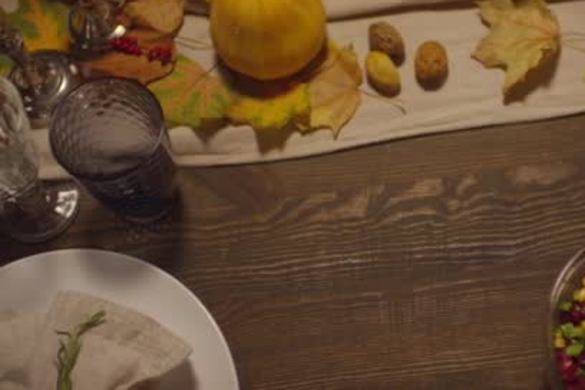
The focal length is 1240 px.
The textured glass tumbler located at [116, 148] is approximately 3.3 in in width.
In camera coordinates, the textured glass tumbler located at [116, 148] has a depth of 38.5 in.
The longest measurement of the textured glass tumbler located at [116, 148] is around 4.8 in.
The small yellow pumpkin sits 38.8 in from the camera.
